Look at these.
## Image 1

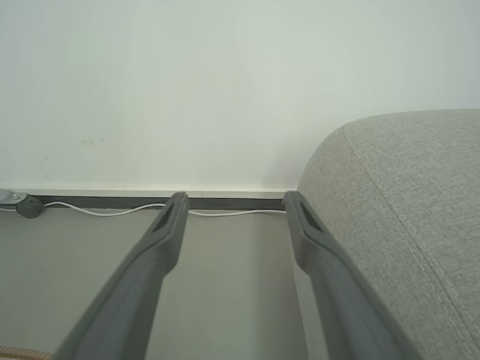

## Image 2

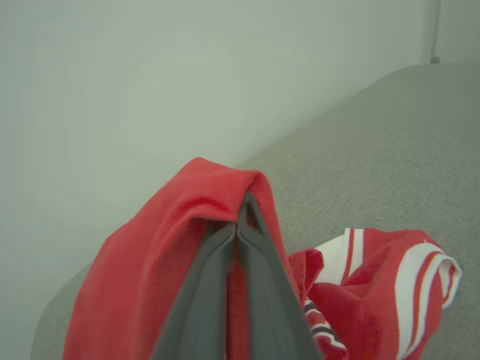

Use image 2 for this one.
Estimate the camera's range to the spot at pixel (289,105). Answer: It's roughly 68.2 centimeters from the lens.
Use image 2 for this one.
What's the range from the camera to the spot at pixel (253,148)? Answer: I'd estimate 66.0 centimeters.
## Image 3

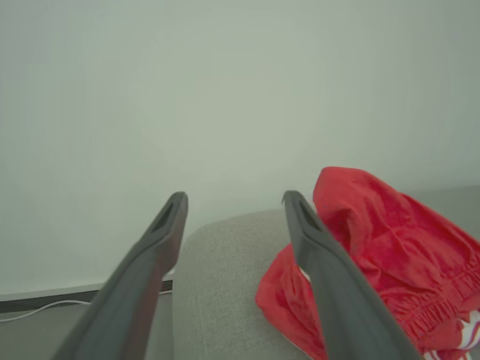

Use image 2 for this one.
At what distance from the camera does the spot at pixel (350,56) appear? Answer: Looks like 73.2 centimeters.
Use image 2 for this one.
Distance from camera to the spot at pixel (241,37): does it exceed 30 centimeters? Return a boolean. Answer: True
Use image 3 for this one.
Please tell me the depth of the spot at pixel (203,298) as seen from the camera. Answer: 25.9 centimeters or so.
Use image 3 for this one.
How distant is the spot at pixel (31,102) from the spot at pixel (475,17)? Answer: It's about 81.8 centimeters.
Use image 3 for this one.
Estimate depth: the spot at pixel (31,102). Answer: Roughly 37.3 centimeters from the viewpoint.
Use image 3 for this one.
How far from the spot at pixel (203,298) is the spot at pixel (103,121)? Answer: roughly 33.1 centimeters
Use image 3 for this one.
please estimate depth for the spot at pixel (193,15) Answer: About 37.5 centimeters from the camera.
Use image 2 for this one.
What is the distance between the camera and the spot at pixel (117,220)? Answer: That's 49.9 centimeters.
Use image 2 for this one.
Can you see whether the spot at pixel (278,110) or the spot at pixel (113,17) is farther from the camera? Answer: I'd go with the spot at pixel (278,110).
